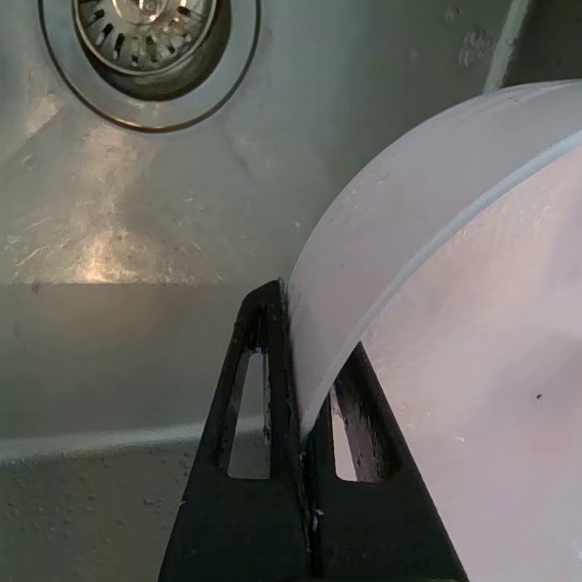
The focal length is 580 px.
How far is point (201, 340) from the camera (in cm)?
39.3
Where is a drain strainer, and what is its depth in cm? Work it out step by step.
Position in the image: (144, 34)
Edges: (81, 38), (205, 38)
Size in pixels = 205 - 81 = 124 px
Real size ~ 6.6 cm
Distance = focal length * real size / size in pixels = 580 * 6.6 / 124 = 30.9 cm
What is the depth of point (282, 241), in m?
0.390
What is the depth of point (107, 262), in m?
0.346
